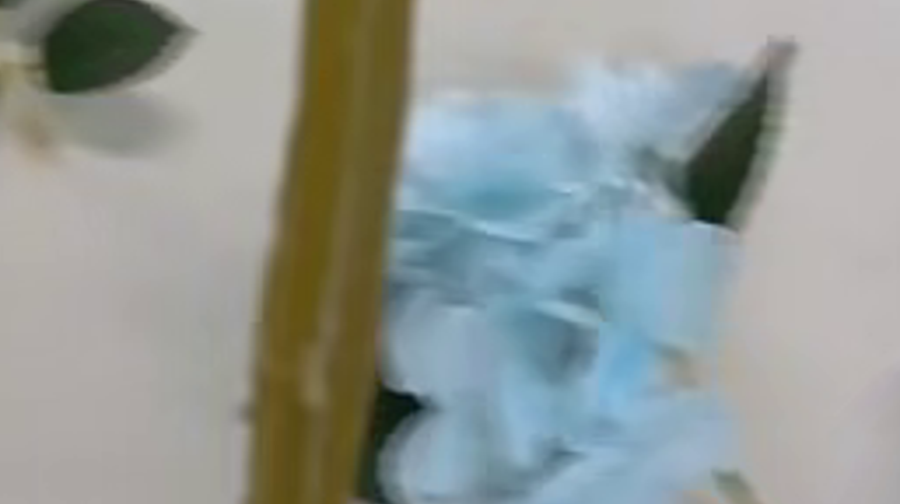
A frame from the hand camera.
Judging from the image, the dark leaf @ column 92, row 40 is about 36 mm long.
Width-wise, the dark leaf @ column 92, row 40 comes in at 24 mm.
The estimated depth of the dark leaf @ column 92, row 40 from the camera is 385 mm.
